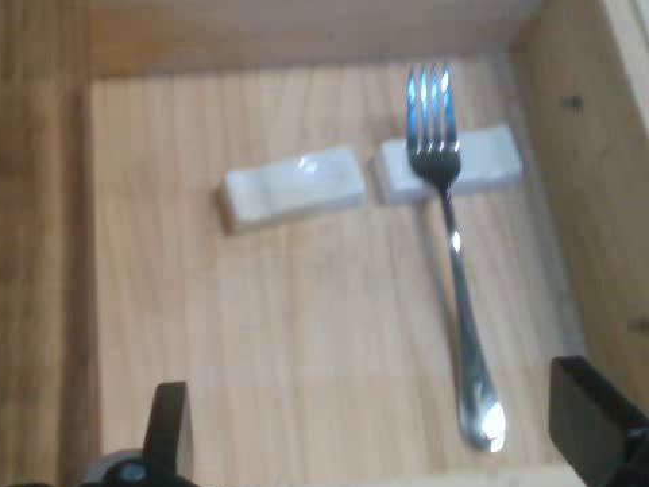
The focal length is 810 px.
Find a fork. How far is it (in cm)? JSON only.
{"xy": [435, 155], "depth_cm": 45.1}
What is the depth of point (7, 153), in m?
0.344
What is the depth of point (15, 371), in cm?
30.5
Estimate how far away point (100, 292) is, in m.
0.439
